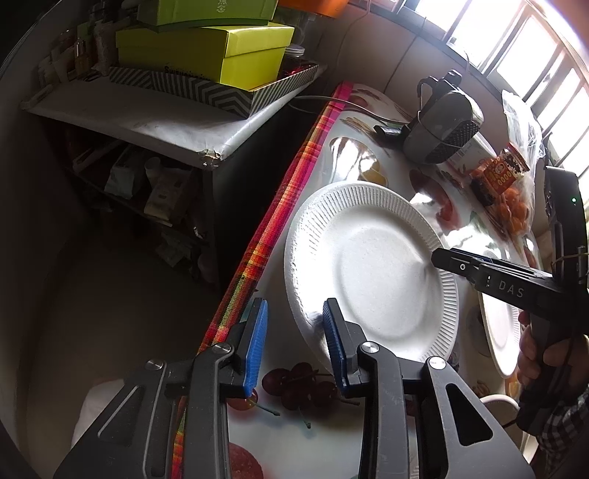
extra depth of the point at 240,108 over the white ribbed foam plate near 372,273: 2.2 inches
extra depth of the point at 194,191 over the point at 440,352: 11.3 inches
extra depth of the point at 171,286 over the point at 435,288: 20.4 inches
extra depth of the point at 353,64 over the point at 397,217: 8.8 inches
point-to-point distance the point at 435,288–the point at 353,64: 21.6 inches
